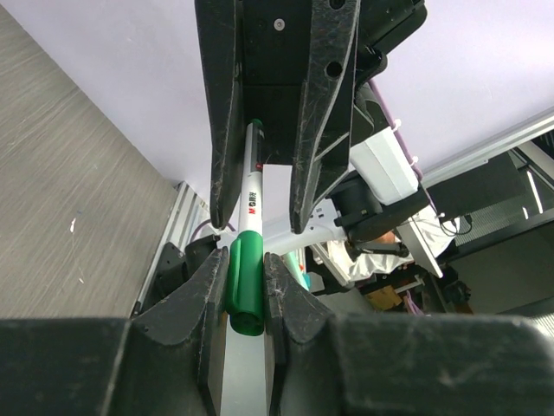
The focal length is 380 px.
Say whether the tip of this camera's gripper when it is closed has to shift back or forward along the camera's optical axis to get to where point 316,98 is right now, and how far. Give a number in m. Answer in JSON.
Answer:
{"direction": "forward", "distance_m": 0.032}

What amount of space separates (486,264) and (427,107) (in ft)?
16.692

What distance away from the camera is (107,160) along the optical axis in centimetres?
69.1

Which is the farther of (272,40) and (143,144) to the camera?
(143,144)

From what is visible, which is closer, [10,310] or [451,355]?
[451,355]

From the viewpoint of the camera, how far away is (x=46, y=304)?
1.498 feet

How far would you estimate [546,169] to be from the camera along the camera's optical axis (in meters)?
4.787

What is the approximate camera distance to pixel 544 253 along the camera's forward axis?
4.886 meters

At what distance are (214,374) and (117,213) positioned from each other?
24.75 inches

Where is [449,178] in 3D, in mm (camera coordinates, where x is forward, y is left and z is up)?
(963, -428, 74)

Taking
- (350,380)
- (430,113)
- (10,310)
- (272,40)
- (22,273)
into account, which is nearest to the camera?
(350,380)

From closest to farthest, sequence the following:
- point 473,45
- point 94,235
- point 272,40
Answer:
point 272,40 → point 94,235 → point 473,45

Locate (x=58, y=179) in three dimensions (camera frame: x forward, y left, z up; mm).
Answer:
(566, 346, 45)

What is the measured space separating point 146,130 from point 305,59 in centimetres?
67.4

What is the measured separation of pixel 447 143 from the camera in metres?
0.840

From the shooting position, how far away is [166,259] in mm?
690

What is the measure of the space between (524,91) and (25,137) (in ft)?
2.985

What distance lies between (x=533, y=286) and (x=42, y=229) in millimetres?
5550

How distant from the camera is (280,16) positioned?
0.645ft

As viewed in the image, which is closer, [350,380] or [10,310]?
[350,380]

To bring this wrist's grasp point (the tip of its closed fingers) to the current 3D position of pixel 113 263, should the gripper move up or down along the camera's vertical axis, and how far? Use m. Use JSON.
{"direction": "down", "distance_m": 0.072}

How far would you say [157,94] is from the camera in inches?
29.66

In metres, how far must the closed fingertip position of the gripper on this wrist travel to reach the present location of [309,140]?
0.063

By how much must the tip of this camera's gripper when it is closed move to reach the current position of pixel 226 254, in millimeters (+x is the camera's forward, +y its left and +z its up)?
(-16, 4, 2)

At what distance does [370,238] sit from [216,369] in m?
0.500

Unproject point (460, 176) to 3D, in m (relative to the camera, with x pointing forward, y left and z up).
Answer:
(0.971, -0.459, 0.079)

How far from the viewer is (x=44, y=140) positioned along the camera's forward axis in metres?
0.574
